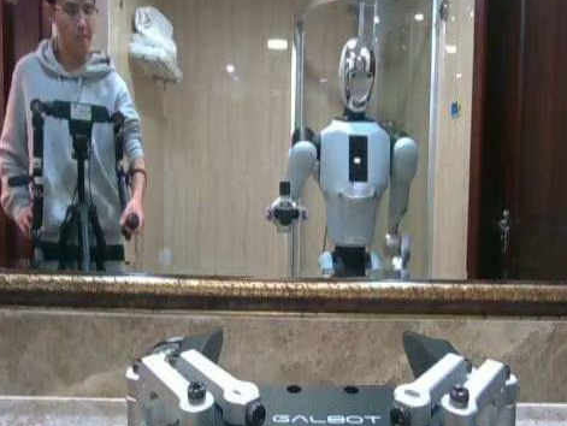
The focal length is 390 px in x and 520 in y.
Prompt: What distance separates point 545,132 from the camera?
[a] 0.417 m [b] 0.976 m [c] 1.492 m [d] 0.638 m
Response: c

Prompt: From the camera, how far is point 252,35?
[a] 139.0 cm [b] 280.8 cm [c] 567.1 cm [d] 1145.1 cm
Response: b

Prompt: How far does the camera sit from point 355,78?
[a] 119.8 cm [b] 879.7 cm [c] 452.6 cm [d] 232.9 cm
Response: a

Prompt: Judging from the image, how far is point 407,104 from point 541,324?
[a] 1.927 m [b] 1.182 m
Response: a

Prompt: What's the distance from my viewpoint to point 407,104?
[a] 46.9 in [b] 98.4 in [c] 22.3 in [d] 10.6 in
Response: b

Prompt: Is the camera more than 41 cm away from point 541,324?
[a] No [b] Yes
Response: b

